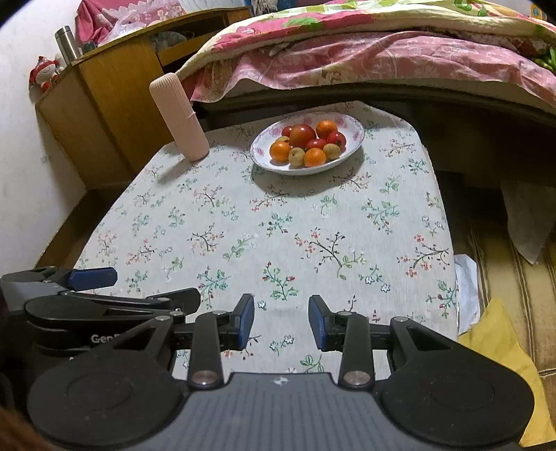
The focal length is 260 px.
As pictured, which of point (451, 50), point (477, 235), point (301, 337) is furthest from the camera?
point (477, 235)

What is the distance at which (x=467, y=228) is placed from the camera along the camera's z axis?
528mm

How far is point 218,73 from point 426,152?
1.355ft

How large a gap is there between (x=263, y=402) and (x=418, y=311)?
8.01 inches

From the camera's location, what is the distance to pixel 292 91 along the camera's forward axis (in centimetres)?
43.0

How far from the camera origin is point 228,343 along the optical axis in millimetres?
95

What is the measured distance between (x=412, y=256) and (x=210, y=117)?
1.538 ft

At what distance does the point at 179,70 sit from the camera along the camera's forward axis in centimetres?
42.0

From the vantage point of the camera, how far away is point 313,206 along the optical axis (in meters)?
0.322

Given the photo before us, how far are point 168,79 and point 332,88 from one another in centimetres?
29.1

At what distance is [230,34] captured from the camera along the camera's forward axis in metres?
0.390

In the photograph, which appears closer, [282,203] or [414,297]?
[414,297]

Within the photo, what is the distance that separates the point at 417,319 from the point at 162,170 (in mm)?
528

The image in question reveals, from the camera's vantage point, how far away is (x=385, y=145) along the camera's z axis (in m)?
0.363

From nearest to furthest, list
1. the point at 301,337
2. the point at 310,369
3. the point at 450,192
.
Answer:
the point at 310,369 → the point at 301,337 → the point at 450,192

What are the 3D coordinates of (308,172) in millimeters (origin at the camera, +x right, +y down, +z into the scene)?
(37, -90, 335)

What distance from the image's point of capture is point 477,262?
0.469 metres

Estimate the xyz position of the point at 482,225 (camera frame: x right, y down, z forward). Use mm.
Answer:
(524, -40, 519)

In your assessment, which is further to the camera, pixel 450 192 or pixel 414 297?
pixel 450 192

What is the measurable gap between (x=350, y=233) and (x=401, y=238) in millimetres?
57

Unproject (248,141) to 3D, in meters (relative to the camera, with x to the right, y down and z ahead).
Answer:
(-0.061, -0.194, 0.480)

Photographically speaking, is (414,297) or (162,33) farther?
(162,33)

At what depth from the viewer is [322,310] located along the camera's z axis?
11.2cm
